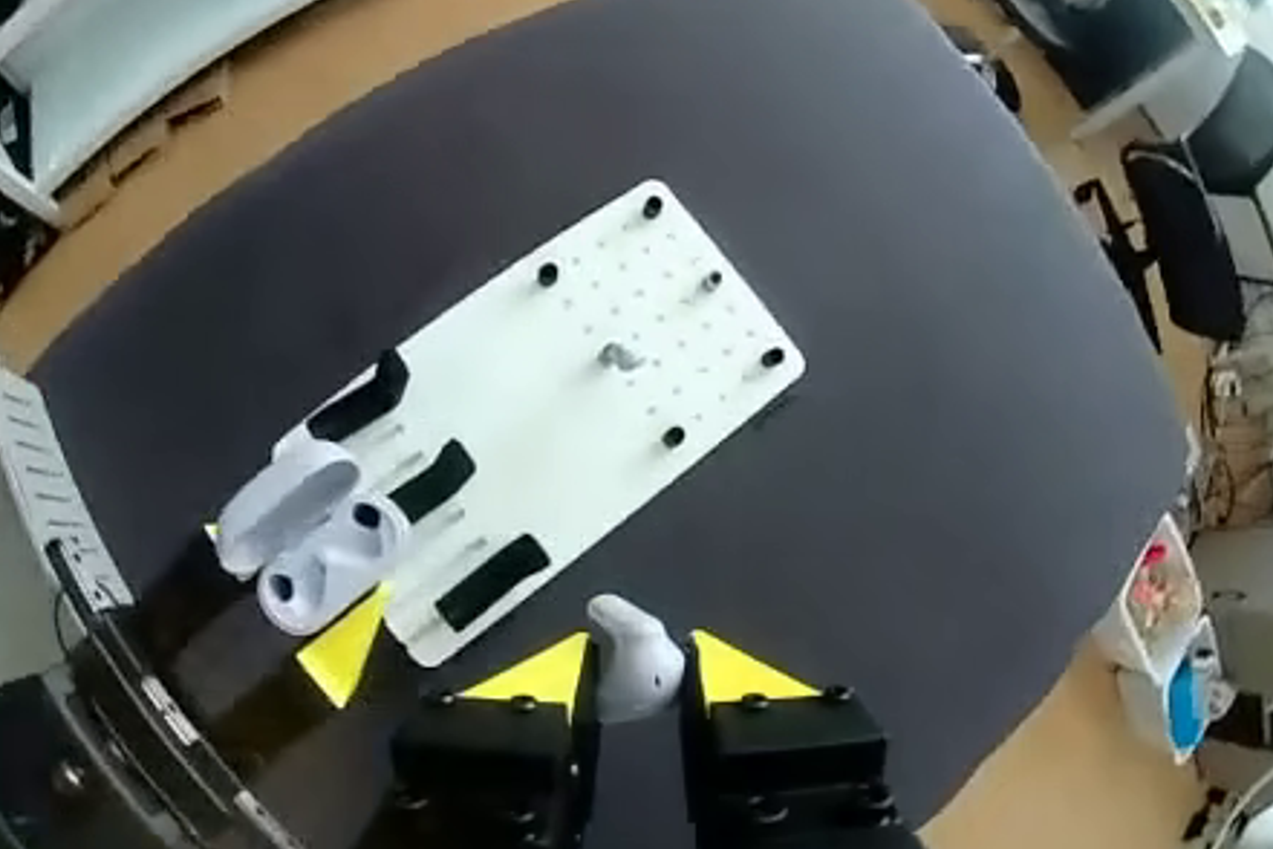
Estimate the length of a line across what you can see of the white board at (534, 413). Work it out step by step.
True size ≈ 15.8 cm
Edges: (451, 309), (620, 521)
Size in pixels = √((620 − 451)² + (521 − 309)²) = 271 px
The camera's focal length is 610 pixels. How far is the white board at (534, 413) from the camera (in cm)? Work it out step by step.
Depth = focal length × true size ÷ size in pixels = 610 × 15.8 ÷ 271 = 35.6 cm
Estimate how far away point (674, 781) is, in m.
0.333
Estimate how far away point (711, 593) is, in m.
0.353
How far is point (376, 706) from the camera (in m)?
0.305
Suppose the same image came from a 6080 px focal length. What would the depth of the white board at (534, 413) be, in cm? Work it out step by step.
Depth = focal length × true size ÷ size in pixels = 6080 × 15.8 ÷ 271 = 354.5 cm
